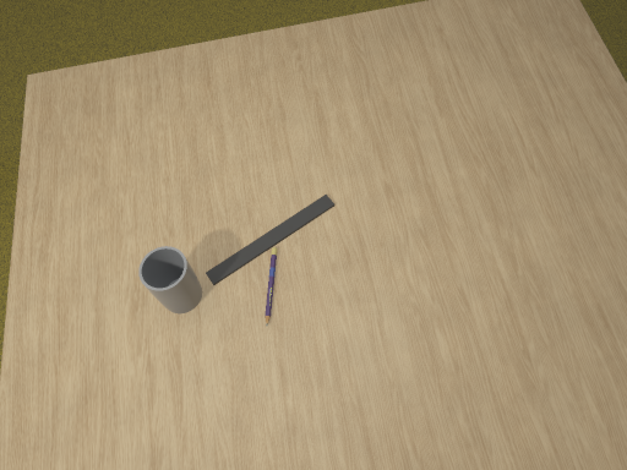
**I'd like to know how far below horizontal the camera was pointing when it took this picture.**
~62°

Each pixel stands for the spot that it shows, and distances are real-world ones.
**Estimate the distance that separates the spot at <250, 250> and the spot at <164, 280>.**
~145 mm

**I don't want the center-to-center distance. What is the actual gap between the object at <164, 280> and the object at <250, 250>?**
~16 mm

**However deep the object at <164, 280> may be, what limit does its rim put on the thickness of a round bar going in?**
~63 mm

